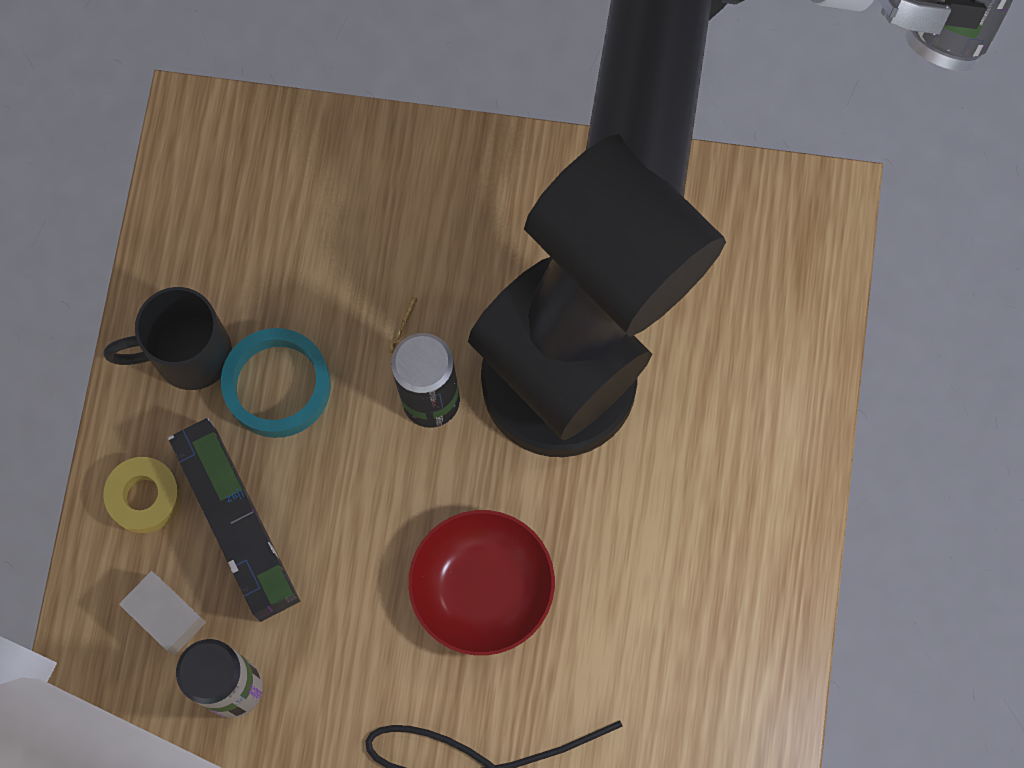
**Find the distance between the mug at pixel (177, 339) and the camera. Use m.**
1.76

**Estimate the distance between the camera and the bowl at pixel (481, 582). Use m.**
1.70

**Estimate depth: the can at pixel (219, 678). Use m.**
1.55

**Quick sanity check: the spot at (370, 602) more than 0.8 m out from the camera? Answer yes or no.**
Yes

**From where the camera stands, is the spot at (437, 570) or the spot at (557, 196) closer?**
spot at (557, 196)

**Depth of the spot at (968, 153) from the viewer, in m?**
2.81

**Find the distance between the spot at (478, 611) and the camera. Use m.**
1.69

